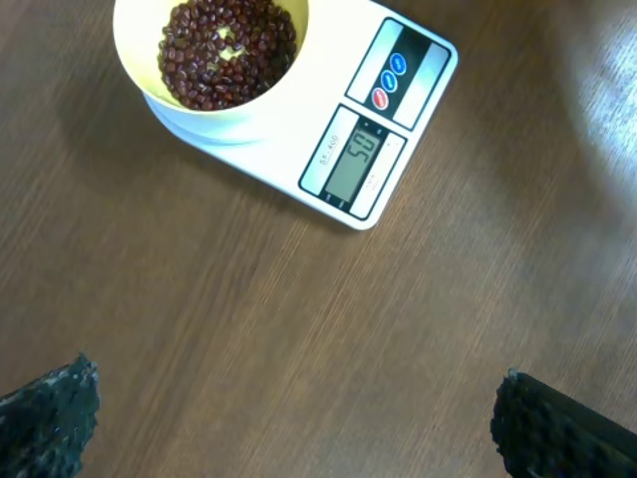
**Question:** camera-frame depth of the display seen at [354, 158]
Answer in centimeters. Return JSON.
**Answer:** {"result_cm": 30.8}

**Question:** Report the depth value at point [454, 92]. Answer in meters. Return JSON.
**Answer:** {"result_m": 0.329}

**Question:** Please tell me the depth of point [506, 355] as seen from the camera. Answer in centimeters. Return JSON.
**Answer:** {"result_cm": 31.0}

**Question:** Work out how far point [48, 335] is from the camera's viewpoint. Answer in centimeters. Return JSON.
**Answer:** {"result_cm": 32.3}

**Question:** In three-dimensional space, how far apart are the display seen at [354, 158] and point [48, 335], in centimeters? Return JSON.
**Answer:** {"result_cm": 26.9}

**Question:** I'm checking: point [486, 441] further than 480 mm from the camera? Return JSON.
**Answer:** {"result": false}

